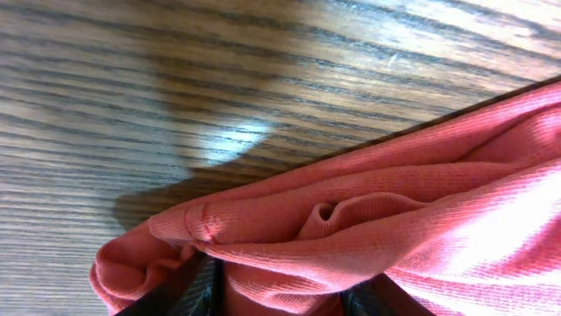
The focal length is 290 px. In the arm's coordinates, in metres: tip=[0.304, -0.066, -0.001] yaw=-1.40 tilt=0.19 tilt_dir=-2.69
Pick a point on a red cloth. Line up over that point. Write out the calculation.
Red cloth: at (429, 207)
Where the gripper would land: (278, 259)
Offset right in the image ≈ 0.034 m
Offset up in the image ≈ 0.037 m
Image right, in the arm's axes = (cos(yaw), sin(yaw)) = (cos(-1.40), sin(-1.40)) = (0.170, -0.985)
Image up, in the arm's axes = (-sin(yaw), cos(yaw)) = (0.985, 0.170)
Move = offset right * image right + offset up * image up = 0.034 * (0.170, -0.985) + 0.037 * (0.985, 0.170) = (0.042, -0.027) m
Goal = tip + move = (0.304, -0.066) + (0.042, -0.027) = (0.346, -0.093) m
Distance to move = sqrt(0.042^2 + (-0.027)^2) = 0.050 m
Already lined up (within 0.02 m)? 0.050 >= 0.02, so no
